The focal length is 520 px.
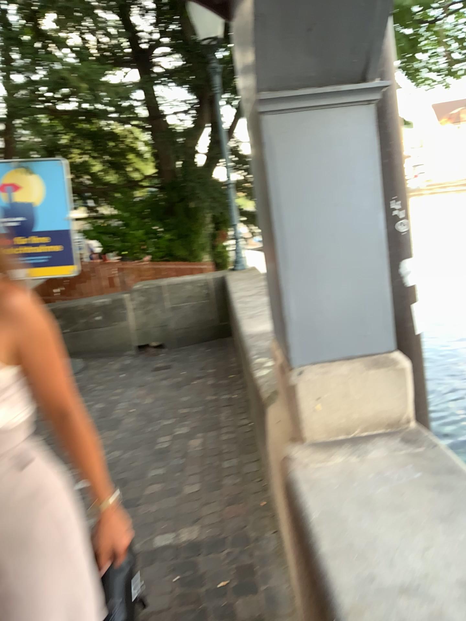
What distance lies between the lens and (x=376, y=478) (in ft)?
4.18

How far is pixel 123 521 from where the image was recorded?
115 cm

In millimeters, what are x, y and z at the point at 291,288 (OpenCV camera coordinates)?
(159, -55, 1444)

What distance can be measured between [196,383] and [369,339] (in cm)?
319

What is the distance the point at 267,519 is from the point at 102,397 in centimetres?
260

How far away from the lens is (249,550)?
7.02 ft

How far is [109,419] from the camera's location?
13.1 feet

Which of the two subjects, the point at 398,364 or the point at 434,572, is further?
the point at 398,364

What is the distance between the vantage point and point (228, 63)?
178cm

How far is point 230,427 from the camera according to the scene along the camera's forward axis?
136 inches

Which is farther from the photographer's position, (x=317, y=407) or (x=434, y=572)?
(x=317, y=407)

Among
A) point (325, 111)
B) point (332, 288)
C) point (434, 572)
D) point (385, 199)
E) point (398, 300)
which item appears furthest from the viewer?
point (398, 300)

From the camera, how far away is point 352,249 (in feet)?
4.72

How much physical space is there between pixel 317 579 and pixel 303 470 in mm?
380

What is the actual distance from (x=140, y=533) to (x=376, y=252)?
173cm

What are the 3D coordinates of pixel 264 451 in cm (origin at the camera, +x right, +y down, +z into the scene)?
(13, 59, 215)

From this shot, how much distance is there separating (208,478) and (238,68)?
6.97 ft

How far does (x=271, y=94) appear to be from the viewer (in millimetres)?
1332

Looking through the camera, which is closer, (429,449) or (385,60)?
(385,60)

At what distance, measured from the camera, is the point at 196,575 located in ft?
6.71

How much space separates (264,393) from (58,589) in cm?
121

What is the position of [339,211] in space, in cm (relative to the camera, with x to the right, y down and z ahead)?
(29, -27, 142)

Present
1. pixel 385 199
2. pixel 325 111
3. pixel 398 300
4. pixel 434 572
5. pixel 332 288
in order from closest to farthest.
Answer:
pixel 434 572 < pixel 325 111 < pixel 332 288 < pixel 385 199 < pixel 398 300
